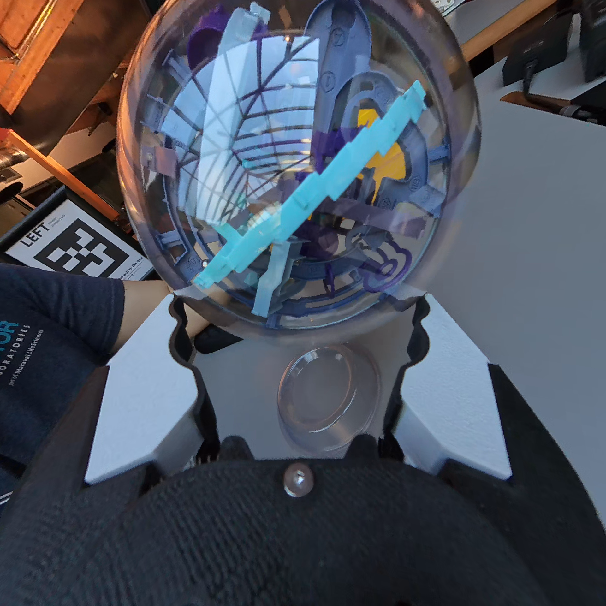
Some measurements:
Prompt: Taking depth into account, what's the distance between pixel 47,4 and the grey table at 524,229, in centimetres? Round it.
Response: About 610 cm.

Prompt: Taking depth into account, what's the distance between pixel 396,29 and pixel 350,456, in centimetres? Round it.
Response: About 12 cm.

Prompt: Taking depth into account, what's the distance between pixel 121,350 and pixel 390,436, in centimetres? Round it.
Response: About 18 cm.

Prompt: Taking depth into account, what's the distance between pixel 200,337 and pixel 172,267, in centimetres? Round it.
Response: About 34 cm.

Prompt: quick q: the grey table at 524,229 under 10 cm from the cam? Answer yes or no.
Response: no

Prompt: i need the depth for pixel 47,4
[centimetres] Round it.
Response: Depth: 334 cm.

